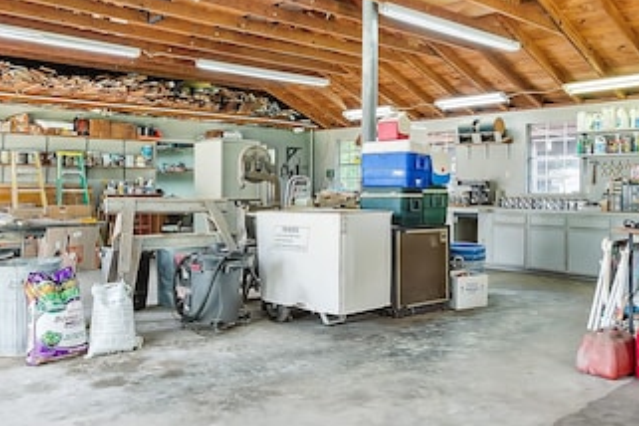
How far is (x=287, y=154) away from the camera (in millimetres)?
13898

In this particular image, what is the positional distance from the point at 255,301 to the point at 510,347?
295 centimetres

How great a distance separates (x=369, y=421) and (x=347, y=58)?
7592mm

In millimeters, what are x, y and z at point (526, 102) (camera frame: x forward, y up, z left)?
(10218, 1834, -3432)

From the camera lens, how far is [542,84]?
9659 mm

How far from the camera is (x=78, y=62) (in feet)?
34.6

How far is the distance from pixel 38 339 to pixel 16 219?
2315 mm

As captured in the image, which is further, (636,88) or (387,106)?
(387,106)

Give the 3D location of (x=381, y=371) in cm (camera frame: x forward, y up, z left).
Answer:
(439, -109, -43)

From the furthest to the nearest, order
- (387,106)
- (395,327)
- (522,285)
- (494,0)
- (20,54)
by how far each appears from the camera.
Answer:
(387,106) > (20,54) > (522,285) > (494,0) > (395,327)

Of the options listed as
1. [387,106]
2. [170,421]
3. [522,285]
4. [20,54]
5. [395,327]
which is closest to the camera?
[170,421]

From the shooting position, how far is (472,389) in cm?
397

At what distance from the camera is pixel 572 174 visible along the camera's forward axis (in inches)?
385

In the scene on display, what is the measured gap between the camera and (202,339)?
528cm

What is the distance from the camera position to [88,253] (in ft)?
29.0

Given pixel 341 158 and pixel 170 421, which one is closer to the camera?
pixel 170 421

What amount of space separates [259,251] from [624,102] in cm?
627

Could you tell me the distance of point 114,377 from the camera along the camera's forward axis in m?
4.27

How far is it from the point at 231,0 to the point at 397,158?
2991 mm

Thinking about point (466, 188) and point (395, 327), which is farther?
point (466, 188)

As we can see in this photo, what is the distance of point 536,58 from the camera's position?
8.76 m

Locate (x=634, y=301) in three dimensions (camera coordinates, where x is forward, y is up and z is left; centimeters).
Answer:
(444, -63, -225)

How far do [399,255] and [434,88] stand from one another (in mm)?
5501
